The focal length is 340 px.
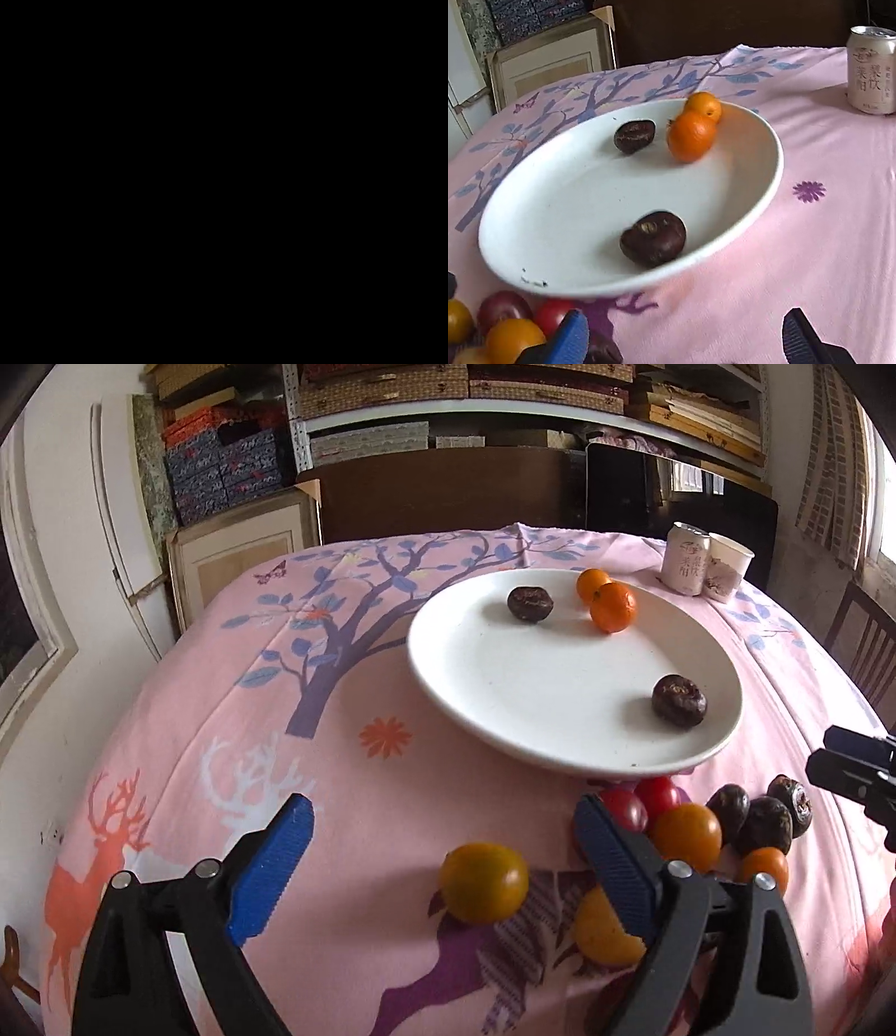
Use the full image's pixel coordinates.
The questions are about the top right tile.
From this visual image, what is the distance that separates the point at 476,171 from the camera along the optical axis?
0.440 metres

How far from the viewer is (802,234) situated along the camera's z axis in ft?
0.708

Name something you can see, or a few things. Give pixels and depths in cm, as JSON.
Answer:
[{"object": "can", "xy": [875, 68], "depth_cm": 29.0}]

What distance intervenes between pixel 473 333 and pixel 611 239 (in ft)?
0.434

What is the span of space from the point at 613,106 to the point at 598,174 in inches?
7.43

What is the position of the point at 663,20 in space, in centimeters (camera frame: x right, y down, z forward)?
(-3.3, -56.5, 109.1)

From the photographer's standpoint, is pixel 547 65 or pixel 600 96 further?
pixel 547 65

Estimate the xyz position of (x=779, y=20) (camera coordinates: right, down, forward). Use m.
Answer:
(0.333, -0.525, 0.968)

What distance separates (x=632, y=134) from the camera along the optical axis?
336 millimetres

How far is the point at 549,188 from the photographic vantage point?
324 millimetres

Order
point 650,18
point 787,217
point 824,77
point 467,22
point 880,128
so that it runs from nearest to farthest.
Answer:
point 787,217, point 880,128, point 824,77, point 650,18, point 467,22

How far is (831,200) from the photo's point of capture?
23.3cm

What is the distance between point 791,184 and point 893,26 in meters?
0.885

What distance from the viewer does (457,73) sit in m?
1.242

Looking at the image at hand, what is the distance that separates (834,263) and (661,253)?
10.8 centimetres

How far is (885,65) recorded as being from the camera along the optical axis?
0.283 m

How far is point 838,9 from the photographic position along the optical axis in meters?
0.875

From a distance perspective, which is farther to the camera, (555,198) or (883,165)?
(555,198)
